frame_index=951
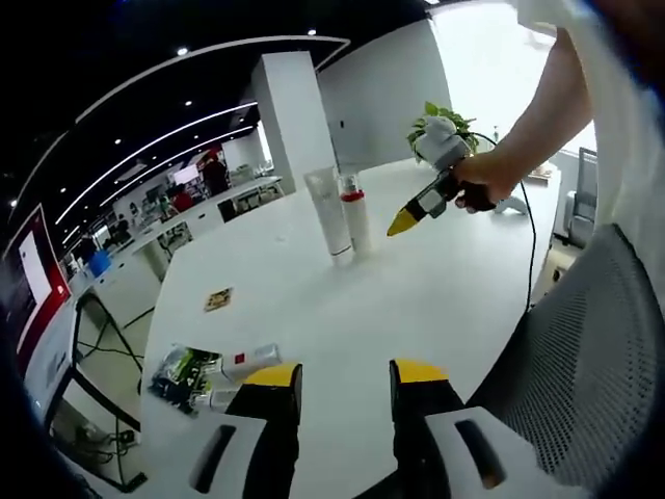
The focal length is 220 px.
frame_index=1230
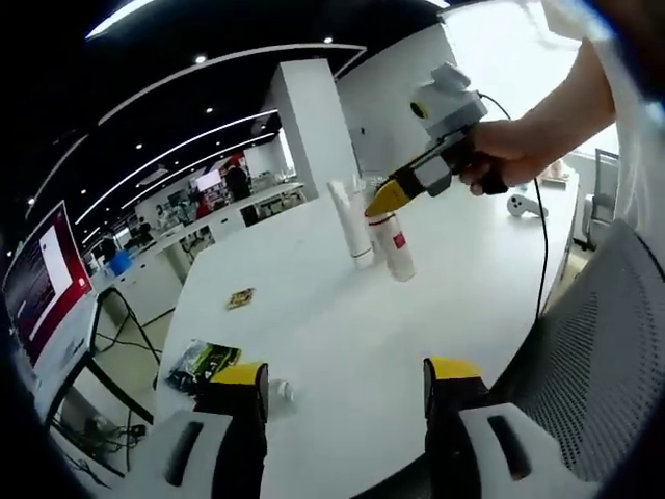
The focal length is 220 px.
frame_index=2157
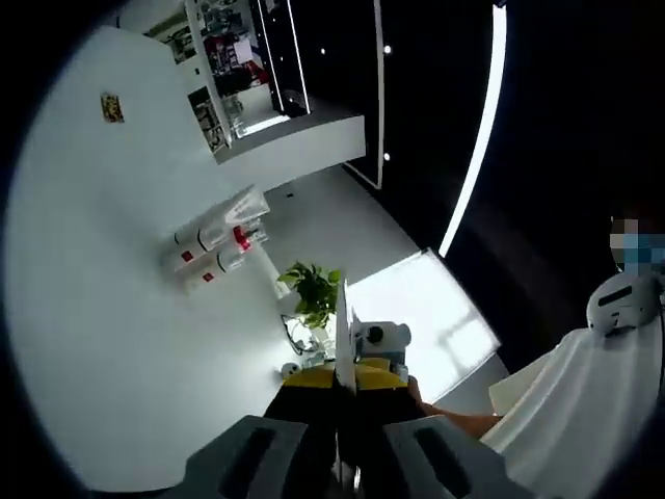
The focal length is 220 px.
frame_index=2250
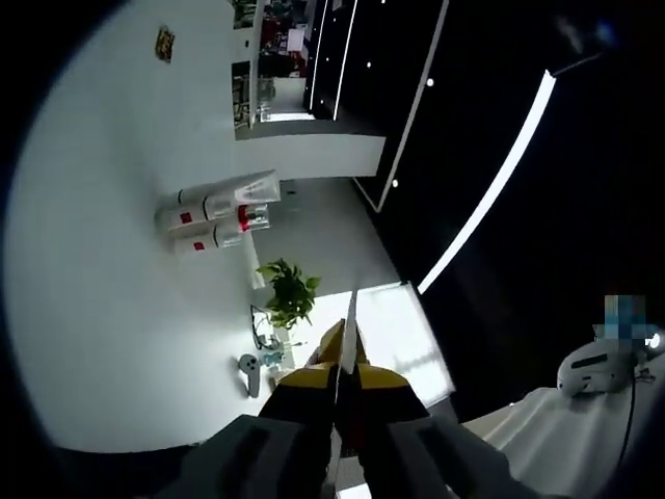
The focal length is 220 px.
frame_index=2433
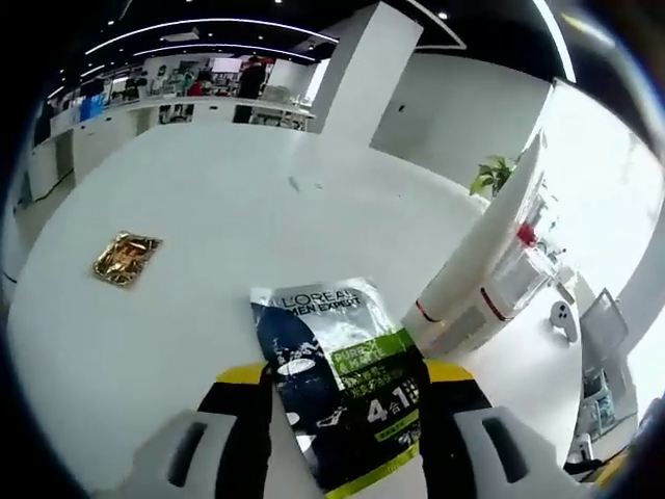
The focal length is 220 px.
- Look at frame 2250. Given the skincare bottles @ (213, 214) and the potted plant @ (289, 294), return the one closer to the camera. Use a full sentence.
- Looking at the skincare bottles @ (213, 214) and the potted plant @ (289, 294), what sits nearer the lens is the skincare bottles.
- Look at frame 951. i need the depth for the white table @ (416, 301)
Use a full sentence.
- From the lens, the white table @ (416, 301) is about 308 mm away.
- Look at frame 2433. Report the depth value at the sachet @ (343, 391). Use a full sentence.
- From the look of it, the sachet @ (343, 391) is 122 mm from the camera.
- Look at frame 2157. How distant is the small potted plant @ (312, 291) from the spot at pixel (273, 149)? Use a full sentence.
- The small potted plant @ (312, 291) lies at a distance from the spot at pixel (273, 149) of about 2063 mm.
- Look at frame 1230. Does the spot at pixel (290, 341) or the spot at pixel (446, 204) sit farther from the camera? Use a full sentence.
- Comparing how far the spot at pixel (290, 341) and the spot at pixel (446, 204) are from the camera, the farther is the spot at pixel (446, 204).
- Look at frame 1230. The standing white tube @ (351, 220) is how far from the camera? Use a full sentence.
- The z-distance from the camera to the standing white tube @ (351, 220) is 376 mm.
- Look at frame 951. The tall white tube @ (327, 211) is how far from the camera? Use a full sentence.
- The tall white tube @ (327, 211) sits 372 mm from the camera.
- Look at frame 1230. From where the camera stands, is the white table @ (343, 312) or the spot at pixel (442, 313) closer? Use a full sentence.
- Out of the white table @ (343, 312) and the spot at pixel (442, 313), closest to the camera is the spot at pixel (442, 313).
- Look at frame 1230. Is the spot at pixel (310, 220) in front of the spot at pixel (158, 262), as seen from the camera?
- Yes.
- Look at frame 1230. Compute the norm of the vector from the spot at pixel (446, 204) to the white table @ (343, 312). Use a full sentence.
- The white table @ (343, 312) lies at a distance from the spot at pixel (446, 204) of about 533 mm.
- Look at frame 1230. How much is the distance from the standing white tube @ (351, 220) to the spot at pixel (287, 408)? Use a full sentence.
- The distance from the standing white tube @ (351, 220) to the spot at pixel (287, 408) is 303 mm.
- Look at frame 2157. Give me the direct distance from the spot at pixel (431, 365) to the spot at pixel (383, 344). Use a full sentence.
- The 3D distance between the spot at pixel (431, 365) and the spot at pixel (383, 344) comes to 2402 mm.
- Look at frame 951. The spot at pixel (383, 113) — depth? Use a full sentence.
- The z-distance from the camera to the spot at pixel (383, 113) is 2551 mm.
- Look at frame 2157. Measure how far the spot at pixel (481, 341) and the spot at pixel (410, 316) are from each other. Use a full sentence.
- The real-world distance between the spot at pixel (481, 341) and the spot at pixel (410, 316) is approximately 1065 mm.
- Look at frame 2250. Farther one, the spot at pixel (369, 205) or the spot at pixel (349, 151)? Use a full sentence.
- Depth comparison of the spot at pixel (369, 205) and the spot at pixel (349, 151): the farther is the spot at pixel (369, 205).
